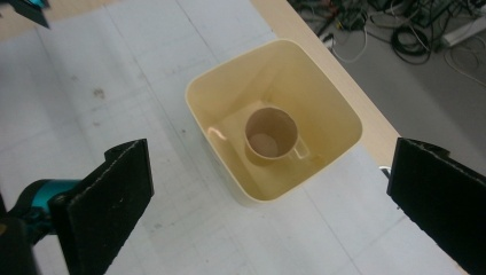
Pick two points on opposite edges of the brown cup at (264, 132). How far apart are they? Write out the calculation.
True span ≈ 7.8 cm
Edges: (245, 132), (297, 132)
Span in the image = 297 − 245 = 52 px
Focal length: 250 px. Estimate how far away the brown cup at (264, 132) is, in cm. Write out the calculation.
Depth = focal length × true span ÷ span in the image = 250 × 7.8 ÷ 52 = 37.5 cm
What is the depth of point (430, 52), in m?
1.381
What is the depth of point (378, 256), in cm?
36.1
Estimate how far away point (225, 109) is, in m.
0.382
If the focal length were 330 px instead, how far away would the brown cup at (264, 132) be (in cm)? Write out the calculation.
Depth = focal length × true span ÷ span in the image = 330 × 7.8 ÷ 52 = 49.5 cm
